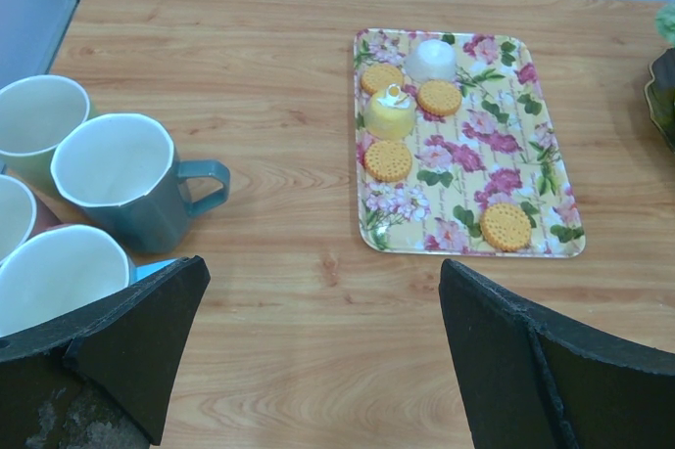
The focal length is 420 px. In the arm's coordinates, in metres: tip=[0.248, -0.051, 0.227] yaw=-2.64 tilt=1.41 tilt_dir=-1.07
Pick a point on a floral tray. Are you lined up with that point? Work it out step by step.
Floral tray: at (485, 150)
Going straight down, the gripper lands at: (310, 374)
Error right in the image ≈ 0.181 m
Error up in the image ≈ 0.227 m
Image right, in the arm's axes = (cos(yaw), sin(yaw)) = (cos(-2.64), sin(-2.64)) = (-0.877, -0.481)
Image up, in the arm's axes = (-sin(yaw), cos(yaw)) = (0.481, -0.877)
Move = error right * image right + error up * image up = 0.181 * (-0.877, -0.481) + 0.227 * (0.481, -0.877) = (-0.050, -0.286) m
Goal = tip + move = (0.248, -0.051) + (-0.050, -0.286) = (0.198, -0.337) m
Length of the move = sqrt((-0.050)^2 + (-0.286)^2) = 0.290 m
Lined up (within 0.02 m)? 0.290 >= 0.02, so no
